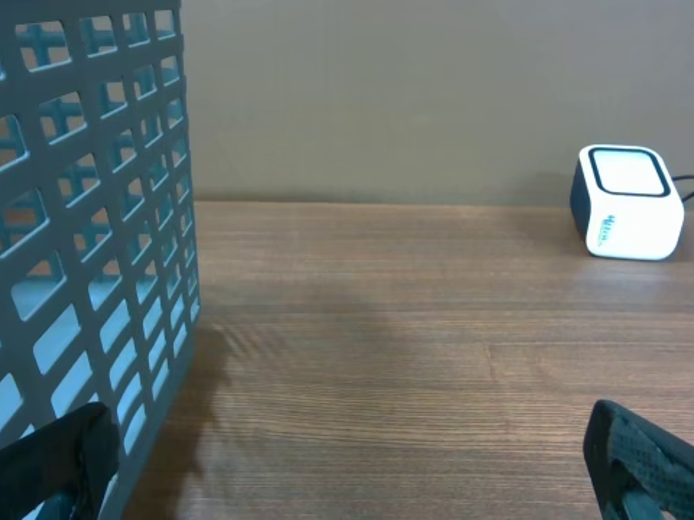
Operator: Tell me whether the surface at (353, 358) is closer to the camera than the surface at (607, 295). (yes/no)
Robot: Yes.
Operator: Estimate the camera's range to the surface at (249, 387). Don't use digits.
Robot: Thirty-four centimetres.
Operator: What is the distance between the camera and the surface at (313, 340)? Don't use digits.
Robot: Thirty-nine centimetres.
Operator: For this image, is the camera closer to the surface at (5, 370) or not, when compared with the surface at (496, 462)? (yes/no)
Robot: Yes.
Operator: What's the spatial distance between the surface at (249, 387) and the surface at (353, 358)? Don't use digits.
Robot: Eight centimetres.
